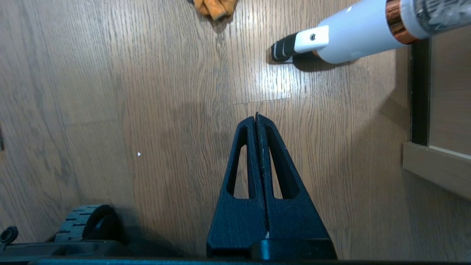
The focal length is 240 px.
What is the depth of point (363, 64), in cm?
49.5
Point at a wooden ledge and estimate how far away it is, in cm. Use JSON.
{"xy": [434, 166], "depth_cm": 43.1}
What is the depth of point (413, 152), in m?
0.484
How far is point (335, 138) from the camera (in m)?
0.518
